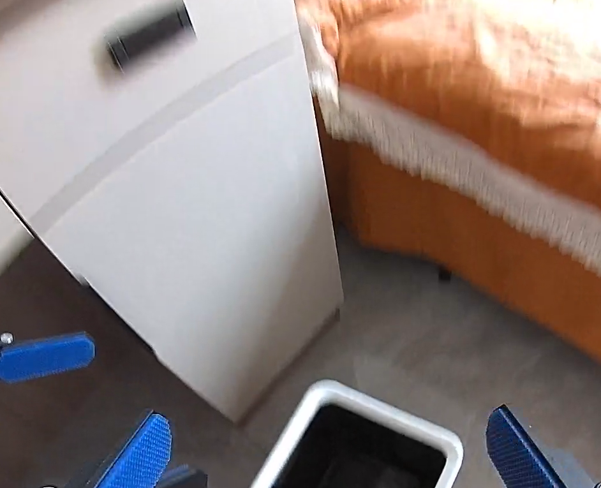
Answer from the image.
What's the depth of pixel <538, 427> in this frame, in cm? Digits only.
61.0
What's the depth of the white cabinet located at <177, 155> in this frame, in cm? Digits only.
34.7
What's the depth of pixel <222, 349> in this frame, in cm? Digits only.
53.4
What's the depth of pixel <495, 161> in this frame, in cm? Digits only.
48.3
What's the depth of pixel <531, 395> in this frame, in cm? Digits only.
65.4
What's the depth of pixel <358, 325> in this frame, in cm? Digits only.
83.6
